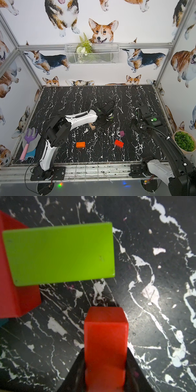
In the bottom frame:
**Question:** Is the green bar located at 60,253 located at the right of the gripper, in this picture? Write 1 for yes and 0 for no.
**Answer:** 0

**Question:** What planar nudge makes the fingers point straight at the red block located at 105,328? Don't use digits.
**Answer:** Right zero centimetres, up four centimetres.

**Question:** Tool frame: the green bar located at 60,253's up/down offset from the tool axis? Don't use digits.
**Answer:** Up eight centimetres.

